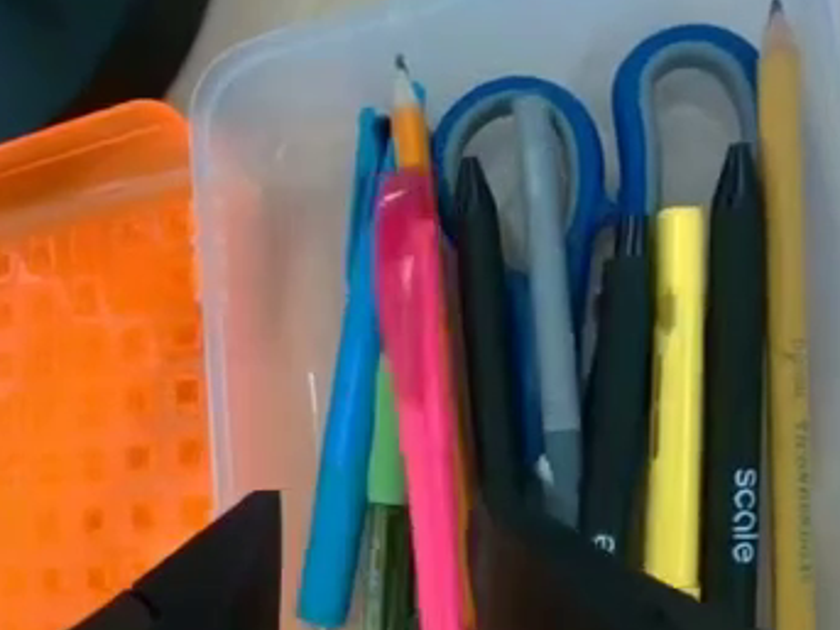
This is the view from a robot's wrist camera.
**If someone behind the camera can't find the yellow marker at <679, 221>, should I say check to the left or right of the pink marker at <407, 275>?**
right

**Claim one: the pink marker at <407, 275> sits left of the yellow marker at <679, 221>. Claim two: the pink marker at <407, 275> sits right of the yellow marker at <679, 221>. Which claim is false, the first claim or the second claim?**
the second claim

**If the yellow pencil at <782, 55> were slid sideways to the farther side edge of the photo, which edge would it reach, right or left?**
left

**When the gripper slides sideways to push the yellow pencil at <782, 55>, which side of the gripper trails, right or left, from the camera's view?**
left

